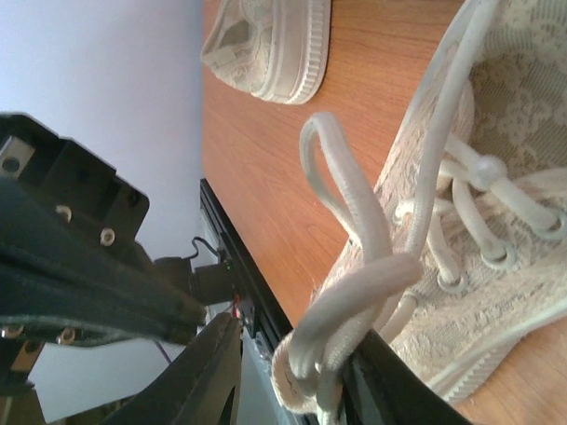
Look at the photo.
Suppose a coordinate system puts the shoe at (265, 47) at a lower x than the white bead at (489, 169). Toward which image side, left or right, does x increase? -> right
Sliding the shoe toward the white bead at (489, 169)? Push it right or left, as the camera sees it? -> right
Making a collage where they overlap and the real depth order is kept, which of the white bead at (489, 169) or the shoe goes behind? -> the shoe
